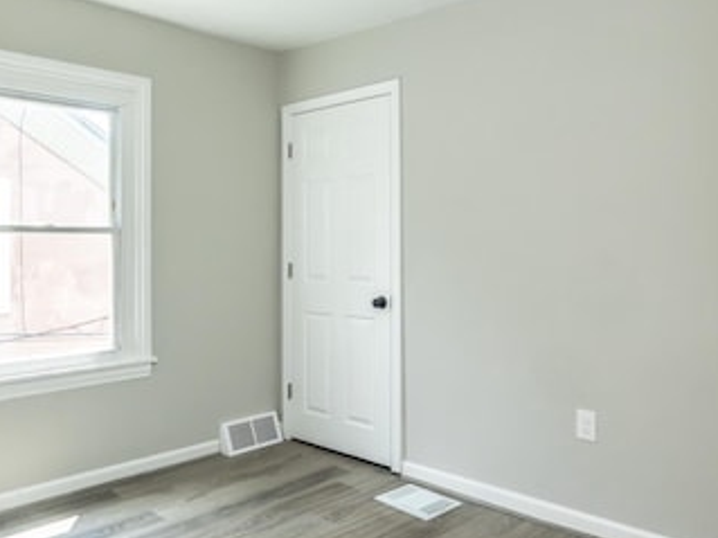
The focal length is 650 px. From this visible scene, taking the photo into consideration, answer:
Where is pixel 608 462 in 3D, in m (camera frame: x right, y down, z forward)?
(1.07, 0.84, 2.87)

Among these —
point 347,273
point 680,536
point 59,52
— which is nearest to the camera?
point 680,536

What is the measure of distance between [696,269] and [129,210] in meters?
2.68

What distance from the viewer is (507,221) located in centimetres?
320

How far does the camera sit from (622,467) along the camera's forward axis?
112 inches

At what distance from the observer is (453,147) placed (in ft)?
11.1

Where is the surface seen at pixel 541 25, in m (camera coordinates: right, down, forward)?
(0.81, -1.09, 3.12)

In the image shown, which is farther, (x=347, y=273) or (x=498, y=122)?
(x=347, y=273)

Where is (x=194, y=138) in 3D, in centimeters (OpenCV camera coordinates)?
(-96, -75, 377)

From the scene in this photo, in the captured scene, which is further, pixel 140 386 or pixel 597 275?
pixel 140 386

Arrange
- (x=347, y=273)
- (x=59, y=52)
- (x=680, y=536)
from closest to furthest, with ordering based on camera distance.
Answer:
1. (x=680, y=536)
2. (x=59, y=52)
3. (x=347, y=273)

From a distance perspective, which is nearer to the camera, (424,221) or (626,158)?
(626,158)

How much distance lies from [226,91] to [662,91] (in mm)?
2348

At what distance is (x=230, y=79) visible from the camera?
13.0 feet

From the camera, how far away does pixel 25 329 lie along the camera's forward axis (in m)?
3.07

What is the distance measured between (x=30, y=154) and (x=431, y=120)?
2.02 metres

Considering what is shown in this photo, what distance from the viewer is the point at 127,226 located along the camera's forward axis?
3.44m

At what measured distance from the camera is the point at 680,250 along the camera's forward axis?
8.89 feet

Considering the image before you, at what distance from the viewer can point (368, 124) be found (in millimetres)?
3761

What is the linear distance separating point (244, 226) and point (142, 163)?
30.1 inches

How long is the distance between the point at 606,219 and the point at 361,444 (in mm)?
1827

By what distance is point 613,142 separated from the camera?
2.89 meters

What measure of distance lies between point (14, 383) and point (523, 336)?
7.96 feet
